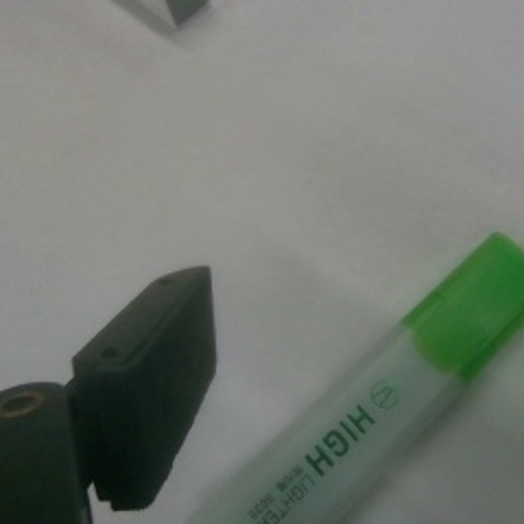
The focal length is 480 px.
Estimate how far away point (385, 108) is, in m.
0.17
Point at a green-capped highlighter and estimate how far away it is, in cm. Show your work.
Location: (308, 474)
Edges: (348, 374), (410, 440)
Size in the image = √((410 - 348)² + (440 - 374)²) = 91 px
True size ≈ 2.2 cm
Distance from the camera = focal length · true size / size in the image = 480 · 2.2 / 91 = 11.6 cm
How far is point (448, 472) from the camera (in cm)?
12.6
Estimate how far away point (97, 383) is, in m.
0.06
